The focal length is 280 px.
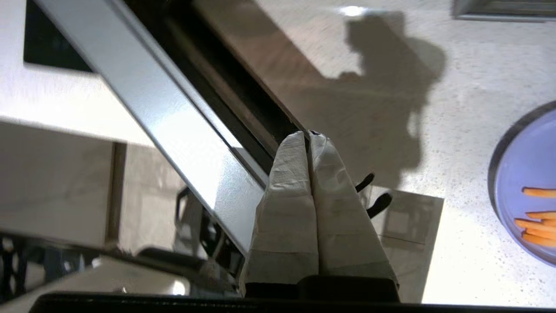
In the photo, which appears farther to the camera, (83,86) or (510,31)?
(83,86)

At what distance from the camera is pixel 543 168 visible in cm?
33.5

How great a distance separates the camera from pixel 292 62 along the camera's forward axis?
0.378 meters

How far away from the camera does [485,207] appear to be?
1.157ft

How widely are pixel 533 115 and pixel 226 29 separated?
398mm

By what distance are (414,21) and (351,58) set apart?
0.273 feet

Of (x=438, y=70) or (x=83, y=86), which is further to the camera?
(x=83, y=86)

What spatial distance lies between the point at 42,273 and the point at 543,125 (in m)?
0.826

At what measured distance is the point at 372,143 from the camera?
1.209 ft

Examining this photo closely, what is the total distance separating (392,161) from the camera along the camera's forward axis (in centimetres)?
36.5

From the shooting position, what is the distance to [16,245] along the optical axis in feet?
1.744

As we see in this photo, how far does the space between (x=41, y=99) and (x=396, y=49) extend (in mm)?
588

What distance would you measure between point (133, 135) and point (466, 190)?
19.28 inches

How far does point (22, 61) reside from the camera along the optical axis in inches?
19.45

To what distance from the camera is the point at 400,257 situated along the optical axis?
0.394 metres

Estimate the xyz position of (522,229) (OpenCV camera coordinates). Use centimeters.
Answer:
(29.8, 8.9, 34.1)

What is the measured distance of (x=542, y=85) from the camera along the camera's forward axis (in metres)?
0.313

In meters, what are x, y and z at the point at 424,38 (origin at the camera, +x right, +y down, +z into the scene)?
(0.174, -0.144, 0.336)

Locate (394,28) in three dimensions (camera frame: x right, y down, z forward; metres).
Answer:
(0.141, -0.158, 0.343)

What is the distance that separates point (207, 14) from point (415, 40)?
283mm
